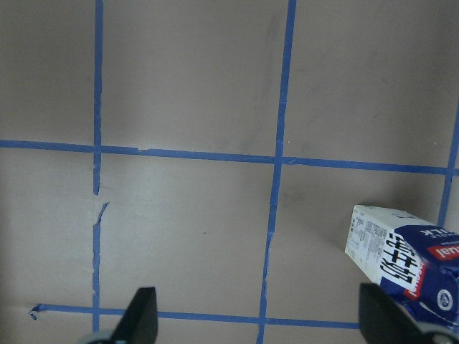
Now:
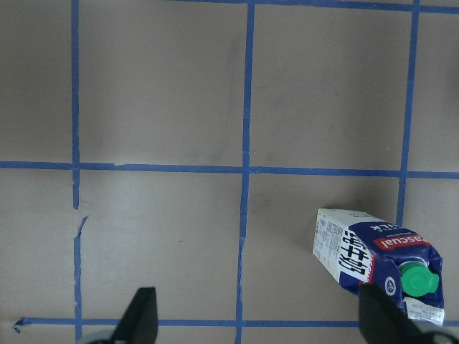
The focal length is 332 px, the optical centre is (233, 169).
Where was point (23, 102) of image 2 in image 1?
[42, 78]
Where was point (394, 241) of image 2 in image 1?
[451, 250]
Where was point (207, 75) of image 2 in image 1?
[241, 55]
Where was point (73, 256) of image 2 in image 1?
[92, 243]
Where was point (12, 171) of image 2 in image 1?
[30, 152]
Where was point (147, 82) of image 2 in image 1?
[176, 60]
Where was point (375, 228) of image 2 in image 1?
[426, 233]
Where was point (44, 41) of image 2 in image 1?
[65, 12]
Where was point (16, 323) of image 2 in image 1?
[33, 309]
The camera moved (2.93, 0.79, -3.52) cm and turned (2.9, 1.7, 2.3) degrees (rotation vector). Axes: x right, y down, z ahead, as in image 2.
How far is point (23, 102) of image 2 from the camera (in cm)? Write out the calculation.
Same point in image 1: (42, 78)
Lens distortion: small
Corrected for the turn = (42, 78) rotated by (-2.9, -1.7, -2.3) degrees = (28, 102)
Shift in x = 28 - 23 = 5 px, too small to triangulate
Estimated depth ≈ 46.6 cm
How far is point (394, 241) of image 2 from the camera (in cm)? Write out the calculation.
Same point in image 1: (451, 250)
Lens distortion: small
Corrected for the turn = (451, 250) rotated by (-2.9, -1.7, -2.3) degrees = (443, 258)
Shift in x = 443 - 394 = 49 px
Pixels from centre = 443 - 233 = 210 px
Depth = (focal length × move right - pixels from centre × move ahead) / shift = (332 × 2.93 - 210 × (-3.52)) / 49 = (972.76 - (-739.2)) / 49 = 1711.96 / 49 = 34.9 cm
